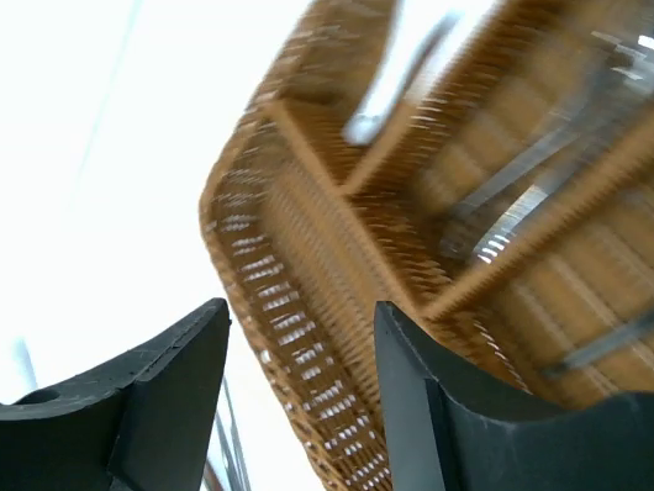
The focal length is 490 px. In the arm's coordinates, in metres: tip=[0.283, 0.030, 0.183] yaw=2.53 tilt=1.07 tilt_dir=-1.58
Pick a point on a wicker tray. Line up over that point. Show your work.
Wicker tray: at (322, 227)
Spot straight below the gripper: (479, 279)
Offset right in the image ≈ -0.149 m
Offset up in the image ≈ 0.021 m
Image right, in the arm's axes = (cos(yaw), sin(yaw)) = (cos(2.53), sin(2.53)) = (-0.819, 0.574)
Image up, in the arm's axes = (-sin(yaw), cos(yaw)) = (-0.574, -0.819)
Move = offset right × image right + offset up × image up = -0.149 × (-0.819, 0.574) + 0.021 × (-0.574, -0.819) = (0.110, -0.103) m
Goal = tip + move = (0.283, 0.030) + (0.110, -0.103) = (0.393, -0.073) m
Length of the move = √(0.110² + (-0.103)²) = 0.151 m
Already lined up (within 0.02 m)? 0.151 ≥ 0.02, so no
